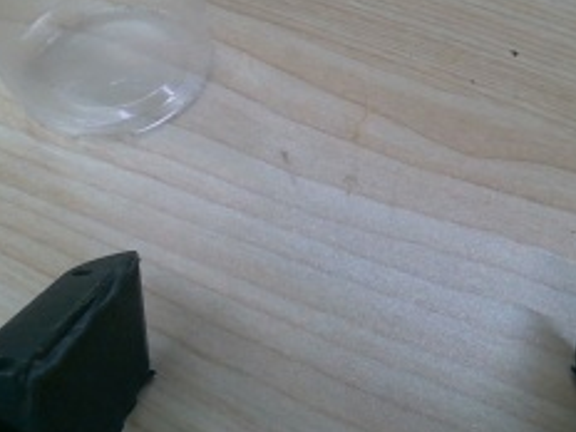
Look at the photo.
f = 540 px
**The spot at pixel (90,122) — depth? [meters] Number only.**
0.13

**Along the viewing direction, how far away is the spot at pixel (70,63)? [meters] Number only.**
0.14

**Please report the distance between the lens and the spot at pixel (127,50). [meters] Number only.**
0.14

**please estimate depth for the spot at pixel (259,137)
[meters] Number only.**
0.13

**Of the spot at pixel (515,405) and the spot at pixel (108,21), which sits deeper in the scene?**
spot at pixel (108,21)

**Straight-line distance, the spot at pixel (127,50) to the spot at pixel (259,137)? [meters] Number only.**
0.05

**Is the spot at pixel (180,227) at less than 0.049 metres from the camera? (Y/N)**
N

